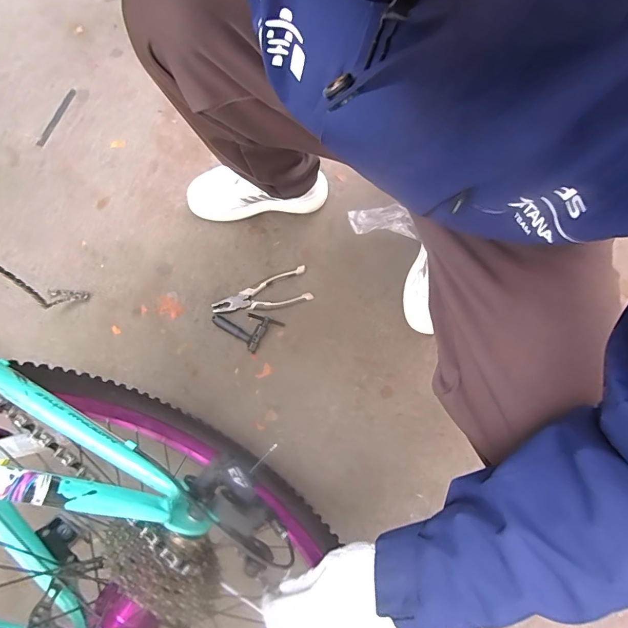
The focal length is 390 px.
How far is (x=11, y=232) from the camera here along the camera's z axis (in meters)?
0.784

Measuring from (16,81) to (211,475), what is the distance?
3.184ft

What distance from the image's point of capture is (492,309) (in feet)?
1.361

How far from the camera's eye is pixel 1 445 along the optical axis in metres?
0.412

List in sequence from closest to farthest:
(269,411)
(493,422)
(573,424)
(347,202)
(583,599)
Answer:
(583,599)
(573,424)
(493,422)
(269,411)
(347,202)

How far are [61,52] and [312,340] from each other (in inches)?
34.06

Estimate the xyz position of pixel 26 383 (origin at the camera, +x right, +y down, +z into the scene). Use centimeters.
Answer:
(-31.2, 7.5, 42.5)

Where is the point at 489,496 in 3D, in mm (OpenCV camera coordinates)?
(139, 145, 320)

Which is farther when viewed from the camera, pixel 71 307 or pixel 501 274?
pixel 71 307

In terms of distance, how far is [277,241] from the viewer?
80.3 cm

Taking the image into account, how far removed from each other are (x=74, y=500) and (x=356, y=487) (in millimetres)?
515

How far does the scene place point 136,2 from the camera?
1.113 ft

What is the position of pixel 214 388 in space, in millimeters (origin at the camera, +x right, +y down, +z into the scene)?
(-189, 140, 749)

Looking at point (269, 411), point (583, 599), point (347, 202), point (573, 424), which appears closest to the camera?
point (583, 599)

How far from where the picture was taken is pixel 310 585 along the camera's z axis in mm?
373

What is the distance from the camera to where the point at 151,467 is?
1.315ft

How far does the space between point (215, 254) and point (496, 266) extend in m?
0.550

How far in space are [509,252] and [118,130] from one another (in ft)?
2.736

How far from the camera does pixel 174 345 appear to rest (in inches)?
29.84

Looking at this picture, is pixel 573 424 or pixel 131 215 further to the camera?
pixel 131 215

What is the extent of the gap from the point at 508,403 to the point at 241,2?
448mm

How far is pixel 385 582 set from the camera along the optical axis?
33.1cm

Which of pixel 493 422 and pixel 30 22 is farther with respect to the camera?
pixel 30 22
